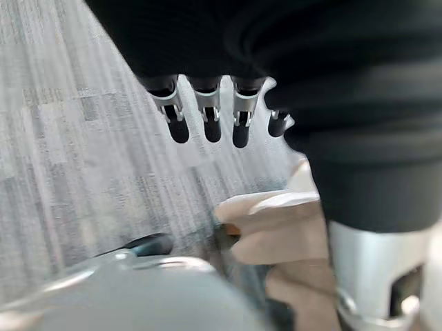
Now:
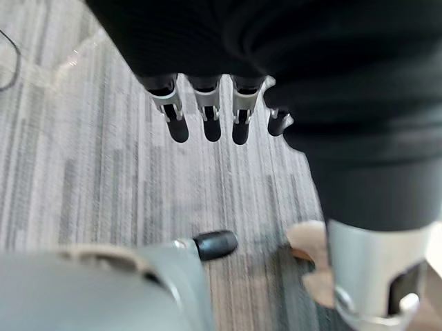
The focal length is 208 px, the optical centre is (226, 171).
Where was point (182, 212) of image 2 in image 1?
[107, 227]
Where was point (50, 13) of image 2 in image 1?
out of view
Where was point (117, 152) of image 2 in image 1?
[7, 182]
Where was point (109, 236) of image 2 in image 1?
[23, 277]
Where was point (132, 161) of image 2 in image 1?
[30, 186]
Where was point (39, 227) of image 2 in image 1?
out of view
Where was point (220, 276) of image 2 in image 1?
hidden
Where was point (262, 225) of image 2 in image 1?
[195, 215]
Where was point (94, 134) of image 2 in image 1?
out of view
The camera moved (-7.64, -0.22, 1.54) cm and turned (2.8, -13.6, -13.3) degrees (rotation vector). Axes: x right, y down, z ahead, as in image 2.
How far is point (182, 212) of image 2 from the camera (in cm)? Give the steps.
Match in image 1: (107, 227)
Lens distortion: small
With the camera's turn undone = (107, 227) rotated by (-2.8, 13.6, 13.3) degrees = (155, 211)
Shift in x = 155 − 182 = -27 px
Pixels from centre = 155 − 226 = -71 px
Depth = (focal length × move right − pixels from centre × move ahead) / shift = (208 × (-7.64) − (-71) × 1.54) / (-27) = (-1589.12 − (-109.34)) / (-27) = -1479.78 / (-27) = 54.8 cm
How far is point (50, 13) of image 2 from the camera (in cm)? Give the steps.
Match in image 1: out of view, so can't triangulate
Estimated depth ≈ 69.7 cm
